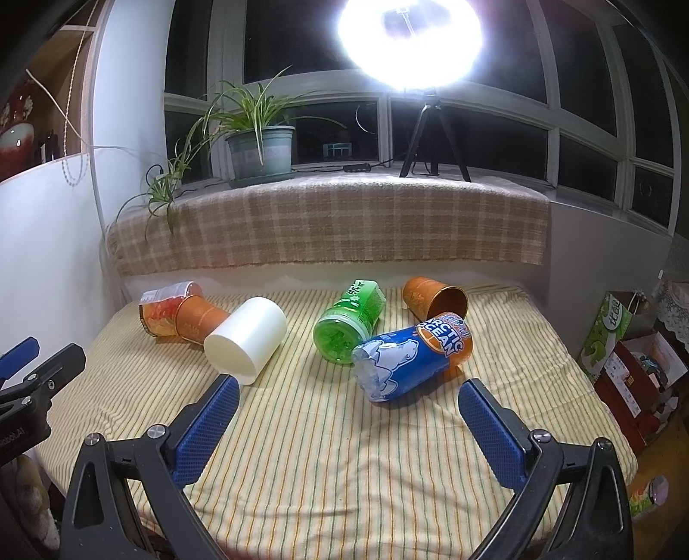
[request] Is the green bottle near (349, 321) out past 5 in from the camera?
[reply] Yes
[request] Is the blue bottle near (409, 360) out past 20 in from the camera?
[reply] No
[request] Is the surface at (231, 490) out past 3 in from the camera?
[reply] Yes
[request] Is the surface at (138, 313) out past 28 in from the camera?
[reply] No
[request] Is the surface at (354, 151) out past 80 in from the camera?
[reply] No
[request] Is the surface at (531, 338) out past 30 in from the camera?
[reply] No
